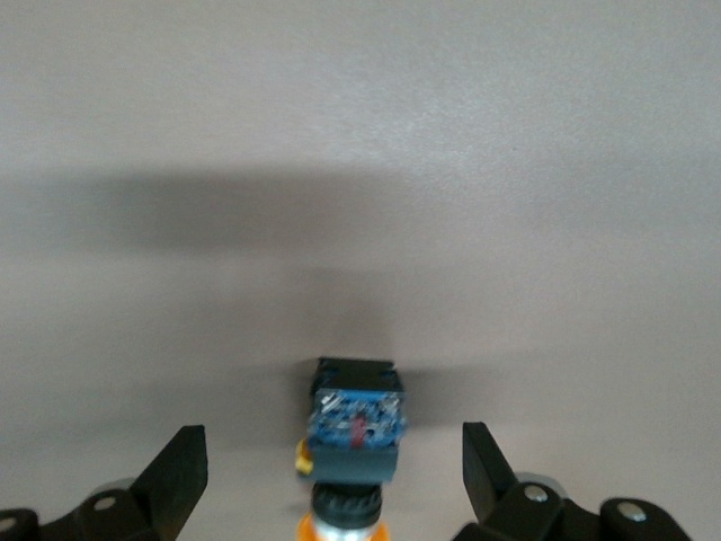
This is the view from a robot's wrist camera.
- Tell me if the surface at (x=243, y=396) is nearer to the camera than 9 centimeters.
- Nope
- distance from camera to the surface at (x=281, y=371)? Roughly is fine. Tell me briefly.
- 18 centimeters.
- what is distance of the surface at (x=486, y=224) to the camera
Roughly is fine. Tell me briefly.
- 17 centimeters from the camera.
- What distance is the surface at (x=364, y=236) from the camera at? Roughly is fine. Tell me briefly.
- 17 centimeters.
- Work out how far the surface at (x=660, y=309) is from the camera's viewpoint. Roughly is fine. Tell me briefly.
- It's roughly 18 centimeters from the lens.
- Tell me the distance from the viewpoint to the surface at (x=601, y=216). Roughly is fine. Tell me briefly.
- Roughly 17 centimeters.
